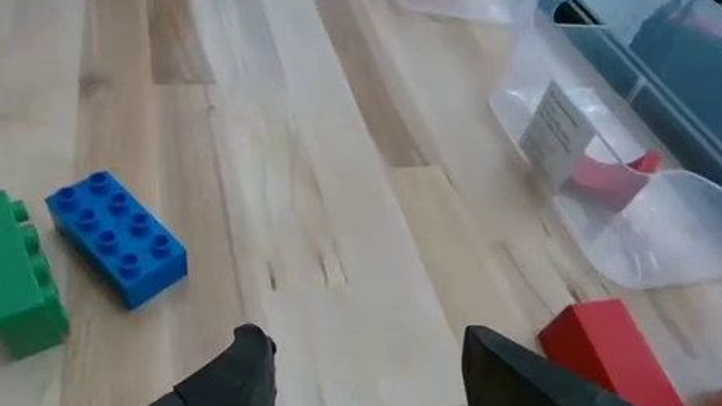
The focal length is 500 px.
Q1. If x runs from the photo's left edge rightward, is the red brick near (611, 360)'s x minus the green brick near (11, 273)'s x positive?
[A] yes
[B] no
A1. A

Q2. If a strip of tape covers one side edge of the picture far enough to hide the green brick near (11, 273) but not the red brick near (611, 360), which edge is it on: right or left?
[A] left
[B] right
A2. A

Q3. When handing tools across in bottom-to-top image order, which of the red brick near (611, 360) or the green brick near (11, 273) passes over last?
[A] the green brick
[B] the red brick
A3. A

Q4. If the photo were flipped upside down, which of the blue eight-stud brick near (115, 237) or the red brick near (611, 360) would end up nearer the bottom edge?
[A] the red brick
[B] the blue eight-stud brick
A4. B

Q5. Which of right or left would make the claim 'the blue eight-stud brick near (115, 237) isn't on the gripper's ___' a lie, judging by the camera view?
[A] left
[B] right
A5. A

